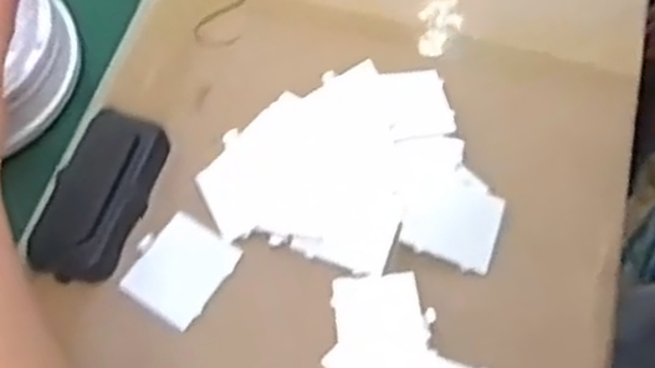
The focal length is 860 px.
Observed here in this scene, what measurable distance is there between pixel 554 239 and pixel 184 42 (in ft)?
0.891

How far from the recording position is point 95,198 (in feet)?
1.623

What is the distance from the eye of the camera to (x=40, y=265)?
0.482 meters

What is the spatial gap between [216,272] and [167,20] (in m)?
0.192

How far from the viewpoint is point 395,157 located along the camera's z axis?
515mm

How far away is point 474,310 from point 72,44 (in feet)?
1.013

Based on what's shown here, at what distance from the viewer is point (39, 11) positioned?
536 millimetres

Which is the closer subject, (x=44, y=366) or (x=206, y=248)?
(x=44, y=366)

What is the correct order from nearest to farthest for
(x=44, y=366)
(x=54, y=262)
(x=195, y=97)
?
(x=44, y=366) < (x=54, y=262) < (x=195, y=97)

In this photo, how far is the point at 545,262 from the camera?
0.504 m

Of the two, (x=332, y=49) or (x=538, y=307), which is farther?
(x=332, y=49)

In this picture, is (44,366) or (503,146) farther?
(503,146)

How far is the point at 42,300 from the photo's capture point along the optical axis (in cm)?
47.0

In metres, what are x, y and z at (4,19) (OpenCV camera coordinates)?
(-0.173, -0.088, 0.456)

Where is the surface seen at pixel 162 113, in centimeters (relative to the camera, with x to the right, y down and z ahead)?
(-10.5, -4.5, 54.5)

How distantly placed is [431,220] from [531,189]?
0.218 feet

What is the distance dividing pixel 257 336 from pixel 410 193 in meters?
0.122

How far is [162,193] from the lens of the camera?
517 mm

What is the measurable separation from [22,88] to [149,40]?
0.318 ft

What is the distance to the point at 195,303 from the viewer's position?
1.589ft

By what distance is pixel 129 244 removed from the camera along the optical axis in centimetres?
49.8

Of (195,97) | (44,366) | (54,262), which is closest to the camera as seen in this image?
(44,366)

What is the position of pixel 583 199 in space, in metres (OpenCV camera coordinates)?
(0.155, 0.009, 0.519)
